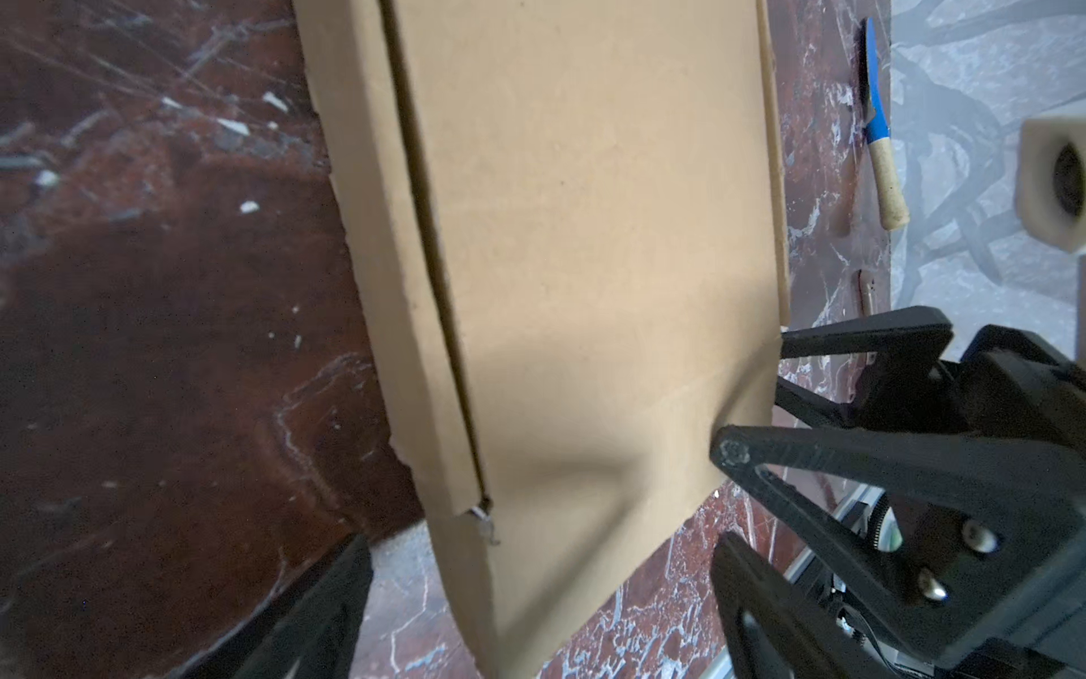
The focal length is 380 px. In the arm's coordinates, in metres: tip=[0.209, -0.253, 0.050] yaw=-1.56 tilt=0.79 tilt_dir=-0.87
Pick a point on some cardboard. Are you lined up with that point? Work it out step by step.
Cardboard: at (556, 145)
Where the gripper would land if lowered vertically: (538, 558)
Error right in the picture ≈ -0.003 m
Error up in the picture ≈ 0.090 m
Picture right, in the arm's axes = (cos(yaw), sin(yaw)) = (cos(-1.56), sin(-1.56)) = (0.011, -1.000)
Picture up, in the arm's axes = (-sin(yaw), cos(yaw)) = (1.000, 0.011)
Move = error right × picture right + error up × picture up = -0.003 × (0.011, -1.000) + 0.090 × (1.000, 0.011) = (0.090, 0.004) m
Goal = tip + move = (0.209, -0.253) + (0.090, 0.004) = (0.299, -0.249) m
Distance to move = √(0.090² + 0.004²) = 0.090 m
Lined up (within 0.02 m)? 0.090 ≥ 0.02, so no
